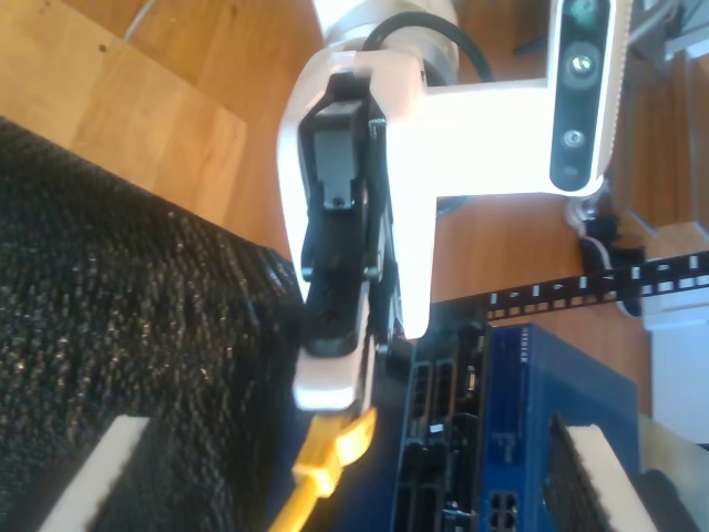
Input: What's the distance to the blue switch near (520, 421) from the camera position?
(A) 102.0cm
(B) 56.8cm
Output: B
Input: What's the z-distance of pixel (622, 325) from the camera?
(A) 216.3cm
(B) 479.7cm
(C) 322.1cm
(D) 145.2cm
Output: C
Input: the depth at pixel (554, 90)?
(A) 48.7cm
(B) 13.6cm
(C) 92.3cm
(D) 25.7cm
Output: D
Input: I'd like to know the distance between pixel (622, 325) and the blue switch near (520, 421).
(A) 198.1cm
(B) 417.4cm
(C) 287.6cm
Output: C
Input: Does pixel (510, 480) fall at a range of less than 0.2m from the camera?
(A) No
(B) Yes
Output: A
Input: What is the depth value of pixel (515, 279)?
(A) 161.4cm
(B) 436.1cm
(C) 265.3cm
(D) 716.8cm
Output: C
